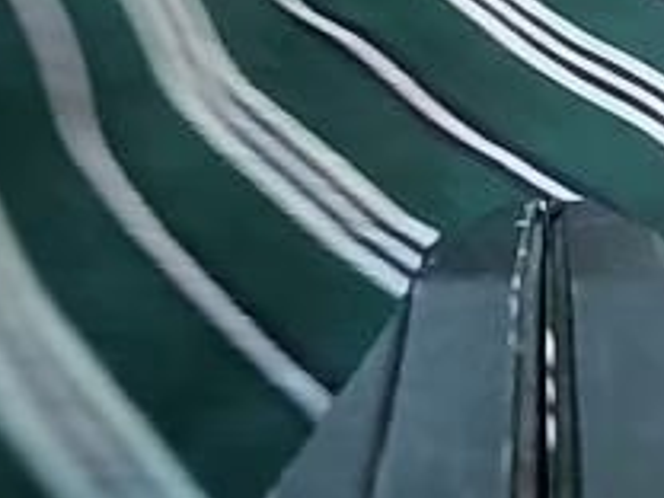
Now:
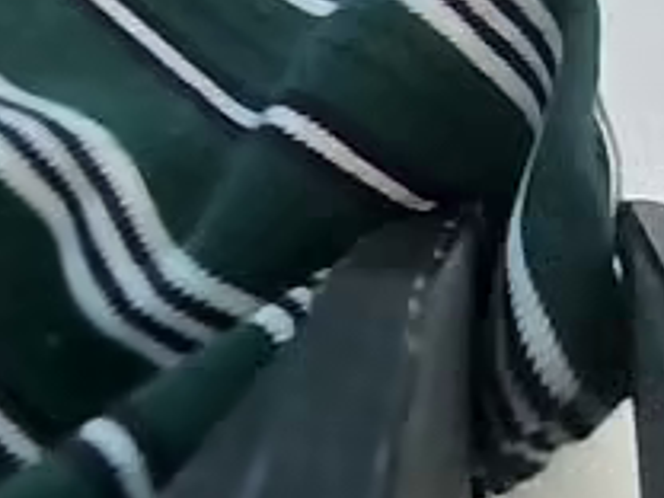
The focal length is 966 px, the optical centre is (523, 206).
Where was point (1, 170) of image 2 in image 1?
out of view
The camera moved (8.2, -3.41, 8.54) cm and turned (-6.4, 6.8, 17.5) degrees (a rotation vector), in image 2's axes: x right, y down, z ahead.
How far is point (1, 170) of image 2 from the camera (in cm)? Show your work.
Same point in image 1: out of view, so can't triangulate
Depth: about 10.5 cm
